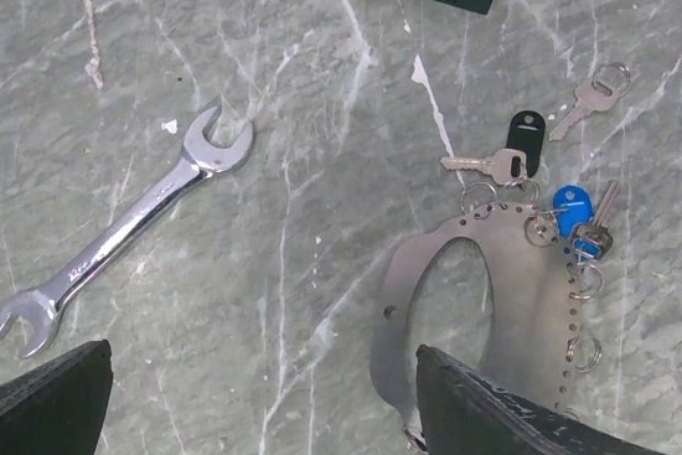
In Hebrew reading order, which of the plain silver key at pixel <597, 94> or the wrench at pixel <39, 303> would be read first?
1: the wrench
2: the plain silver key
Answer:
2
Relative to the plain silver key at pixel <597, 94>, is a rightward gripper move in the camera view a move toward or away from it?
1: away from
2: toward
Answer:
2
From the camera's view, which side of the gripper is the wrench at pixel <39, 303> on, left or right?
1: left
2: right
Answer:
1
